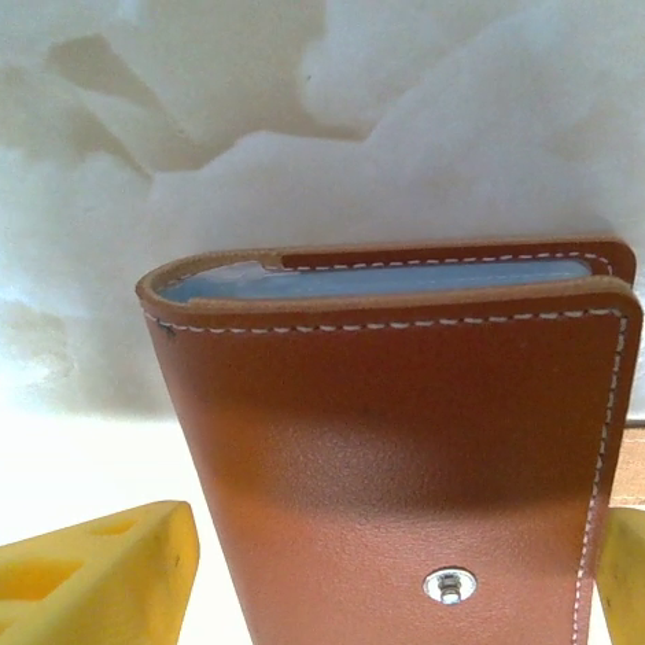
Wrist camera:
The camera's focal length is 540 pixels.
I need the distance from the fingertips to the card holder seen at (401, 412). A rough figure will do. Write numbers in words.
three centimetres
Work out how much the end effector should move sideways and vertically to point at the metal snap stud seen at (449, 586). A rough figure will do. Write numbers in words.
one centimetre right; one centimetre down
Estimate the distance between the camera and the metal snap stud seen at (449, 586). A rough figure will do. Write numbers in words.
nine centimetres
